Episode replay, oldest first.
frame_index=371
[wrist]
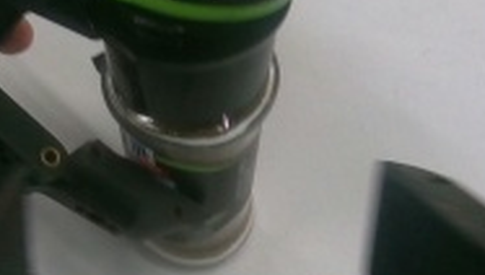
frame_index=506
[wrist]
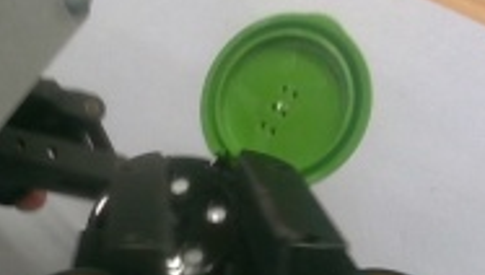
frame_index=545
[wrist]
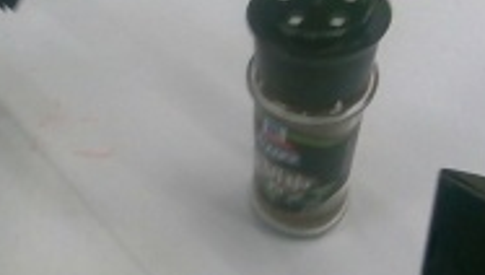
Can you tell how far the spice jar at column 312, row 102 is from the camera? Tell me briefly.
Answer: About 7.0 inches.
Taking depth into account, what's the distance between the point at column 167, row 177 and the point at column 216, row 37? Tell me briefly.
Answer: The distance is about 3.9 inches.
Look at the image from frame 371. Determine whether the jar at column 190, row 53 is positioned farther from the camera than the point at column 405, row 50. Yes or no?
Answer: no
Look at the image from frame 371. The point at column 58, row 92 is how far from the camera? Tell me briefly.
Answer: Looks like 8.9 inches.
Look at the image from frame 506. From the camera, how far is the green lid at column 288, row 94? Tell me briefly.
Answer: Roughly 5.2 inches from the viewpoint.
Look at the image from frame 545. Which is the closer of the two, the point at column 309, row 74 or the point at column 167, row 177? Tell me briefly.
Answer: The nearer one is the point at column 309, row 74.
